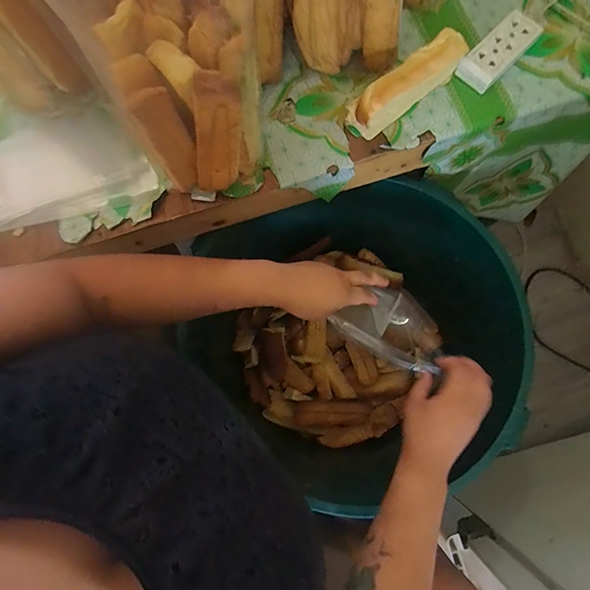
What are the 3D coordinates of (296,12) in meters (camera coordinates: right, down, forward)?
(0.002, -0.280, 0.368)

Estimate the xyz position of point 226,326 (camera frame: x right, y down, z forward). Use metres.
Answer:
(-0.132, 0.062, 0.715)

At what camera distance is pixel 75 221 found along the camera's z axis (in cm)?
41.5

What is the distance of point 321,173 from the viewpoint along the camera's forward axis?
1.390 feet

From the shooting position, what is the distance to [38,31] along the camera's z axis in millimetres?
364

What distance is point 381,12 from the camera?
387mm

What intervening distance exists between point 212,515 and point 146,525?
0.04 metres

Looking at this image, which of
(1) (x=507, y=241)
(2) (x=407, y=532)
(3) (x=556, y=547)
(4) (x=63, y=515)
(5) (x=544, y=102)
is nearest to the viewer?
(4) (x=63, y=515)

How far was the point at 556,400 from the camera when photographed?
94.5 centimetres

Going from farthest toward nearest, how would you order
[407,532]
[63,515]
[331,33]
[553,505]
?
[553,505] → [331,33] → [407,532] → [63,515]

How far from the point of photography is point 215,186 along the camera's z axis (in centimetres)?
39.9

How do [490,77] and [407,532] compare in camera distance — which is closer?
[407,532]

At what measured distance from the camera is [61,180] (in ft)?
1.39

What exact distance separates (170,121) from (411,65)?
27.1cm

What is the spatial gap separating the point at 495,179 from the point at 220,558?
661mm

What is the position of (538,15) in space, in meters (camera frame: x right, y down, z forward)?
(0.299, -0.343, 0.455)

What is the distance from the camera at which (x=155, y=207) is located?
0.41 meters

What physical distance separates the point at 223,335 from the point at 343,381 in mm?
248

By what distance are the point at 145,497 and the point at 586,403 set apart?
1092 mm

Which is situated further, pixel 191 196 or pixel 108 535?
pixel 191 196

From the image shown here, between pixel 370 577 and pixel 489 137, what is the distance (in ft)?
1.62

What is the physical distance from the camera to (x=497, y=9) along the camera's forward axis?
0.47 meters

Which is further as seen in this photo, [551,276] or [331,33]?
[551,276]
